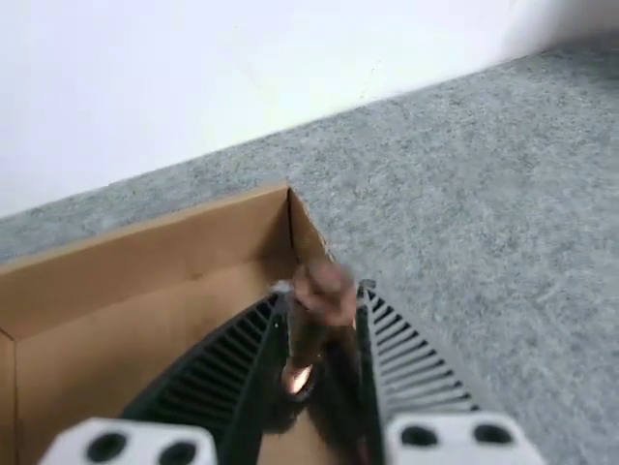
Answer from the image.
[request] If I'm looking through this camera, how far away is the plain white wall @ (193, 77)? (in inches)
[reply] Around 10.0 in.
[request] is point (553, 88) further away than 19 in from cam
[reply] no
[request] From where this photo was taken, how far away is point (462, 413)? (in inches)
[reply] 3.0 in, roughly.
[request] Find the distance between point (228, 38) and the camera. (in inches)
[reply] About 9.7 in.
[request] If you stretched a string from point (100, 55) straight to the plain white wall @ (193, 77), how long would it be? (in inches)
[reply] Around 2.0 in.
